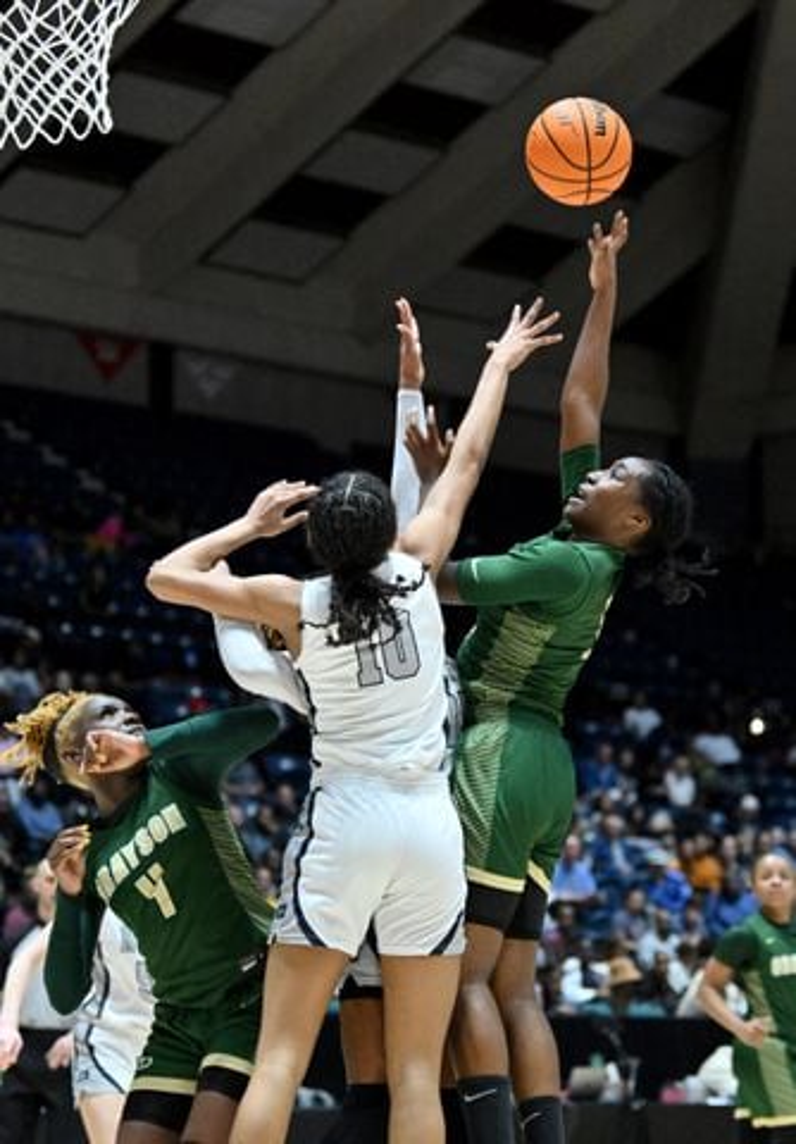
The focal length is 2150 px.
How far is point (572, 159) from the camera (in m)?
5.820
